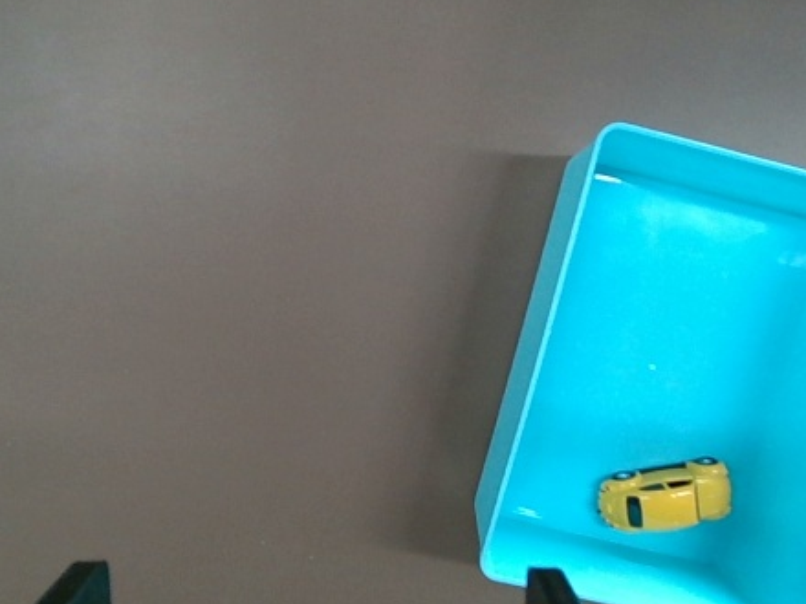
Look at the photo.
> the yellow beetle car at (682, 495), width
48 mm
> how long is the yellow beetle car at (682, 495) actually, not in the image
105 mm
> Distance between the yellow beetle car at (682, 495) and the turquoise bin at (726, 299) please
161 mm
